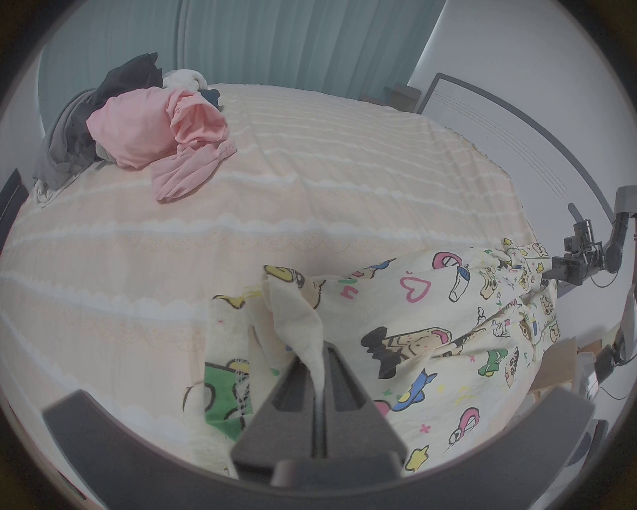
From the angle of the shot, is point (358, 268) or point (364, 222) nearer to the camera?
point (358, 268)

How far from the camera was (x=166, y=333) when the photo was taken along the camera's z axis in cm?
8.6

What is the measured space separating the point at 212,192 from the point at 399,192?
0.852ft

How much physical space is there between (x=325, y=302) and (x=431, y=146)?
729mm

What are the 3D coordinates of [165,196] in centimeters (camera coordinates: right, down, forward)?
(-15.8, -6.1, 13.7)

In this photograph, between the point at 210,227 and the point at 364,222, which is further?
the point at 364,222

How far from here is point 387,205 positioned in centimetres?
21.5

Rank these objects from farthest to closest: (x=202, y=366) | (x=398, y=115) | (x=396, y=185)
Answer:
1. (x=398, y=115)
2. (x=396, y=185)
3. (x=202, y=366)

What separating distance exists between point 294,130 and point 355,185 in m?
0.20

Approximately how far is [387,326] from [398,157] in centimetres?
40.0

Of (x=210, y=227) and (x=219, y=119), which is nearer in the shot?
(x=210, y=227)

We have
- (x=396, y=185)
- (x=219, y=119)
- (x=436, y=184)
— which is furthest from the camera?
(x=436, y=184)

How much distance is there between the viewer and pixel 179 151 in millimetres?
174

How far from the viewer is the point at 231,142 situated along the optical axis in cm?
20.3

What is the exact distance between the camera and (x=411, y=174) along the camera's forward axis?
1.016 ft

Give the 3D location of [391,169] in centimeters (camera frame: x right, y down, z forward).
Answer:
(14.1, -16.4, 29.2)

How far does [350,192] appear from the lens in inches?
8.24

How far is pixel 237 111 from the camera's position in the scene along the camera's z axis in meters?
0.33

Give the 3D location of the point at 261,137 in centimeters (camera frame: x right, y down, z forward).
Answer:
(-9.7, -20.3, 25.4)

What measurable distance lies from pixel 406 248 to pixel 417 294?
9.1 centimetres

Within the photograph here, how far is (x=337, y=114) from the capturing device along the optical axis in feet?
1.58

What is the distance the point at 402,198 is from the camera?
238 mm

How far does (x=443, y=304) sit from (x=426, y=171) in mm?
385
